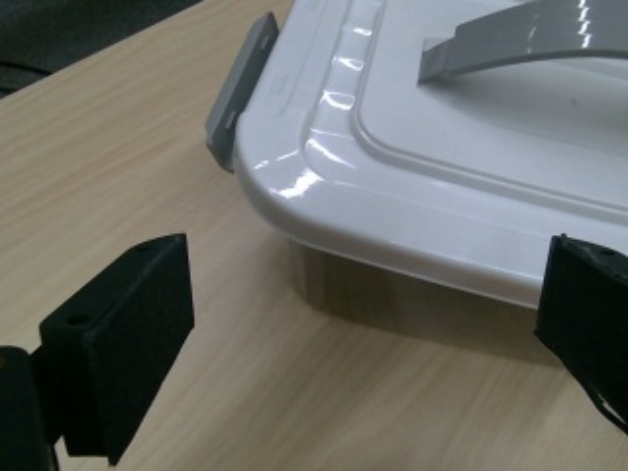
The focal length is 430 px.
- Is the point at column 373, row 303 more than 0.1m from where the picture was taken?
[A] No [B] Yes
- B
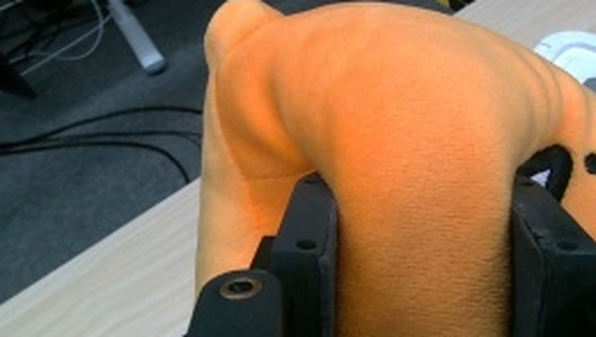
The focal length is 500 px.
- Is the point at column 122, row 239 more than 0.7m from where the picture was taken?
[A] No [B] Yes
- A
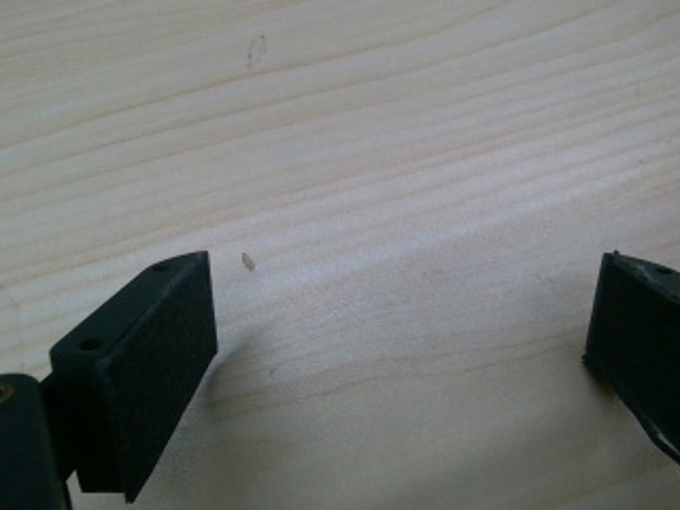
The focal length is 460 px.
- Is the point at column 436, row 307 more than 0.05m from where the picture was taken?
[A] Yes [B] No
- A
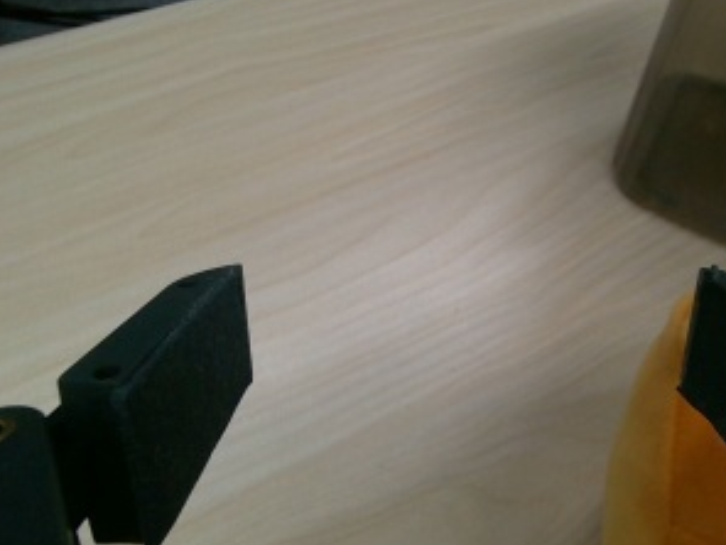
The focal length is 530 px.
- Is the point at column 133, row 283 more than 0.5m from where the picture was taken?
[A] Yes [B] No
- B
